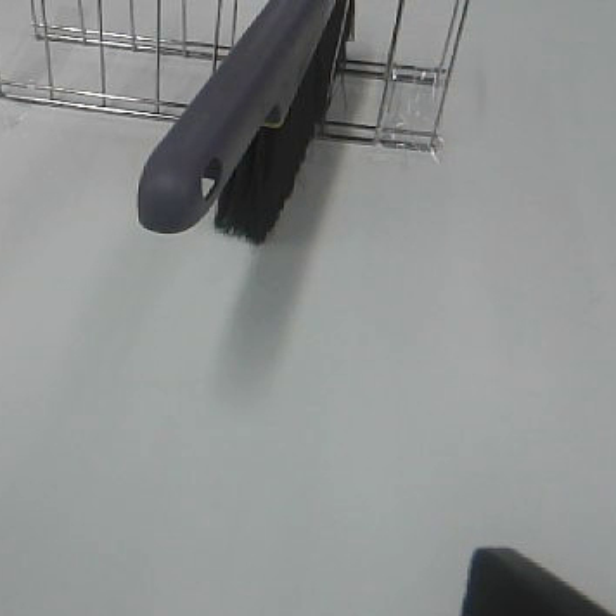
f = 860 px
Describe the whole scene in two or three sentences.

A brush with a dark grey-purple handle and black bristles leans in a metal wire rack at the top of the view. The rack sits on a plain pale surface, with what looks like clear tape at its right corner. The rest of the surface is mostly empty, apart from a blurry dark shape at the bottom right edge.

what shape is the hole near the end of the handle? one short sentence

It's a small elongated opening with rounded ends.

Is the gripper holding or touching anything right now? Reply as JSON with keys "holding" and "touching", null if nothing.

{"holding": null, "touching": null}

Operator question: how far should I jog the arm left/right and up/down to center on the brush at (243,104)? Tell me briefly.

30 millimeters to the right and 53 millimeters up, roughly.

